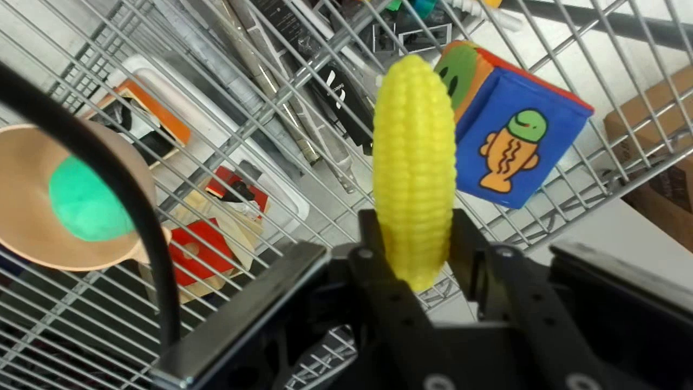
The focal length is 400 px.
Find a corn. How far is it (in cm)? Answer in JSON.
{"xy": [414, 163], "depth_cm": 14.9}
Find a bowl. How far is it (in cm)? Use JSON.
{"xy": [24, 174], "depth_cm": 28.1}
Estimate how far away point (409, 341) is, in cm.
8.0
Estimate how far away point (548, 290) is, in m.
0.101
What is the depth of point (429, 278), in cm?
16.2
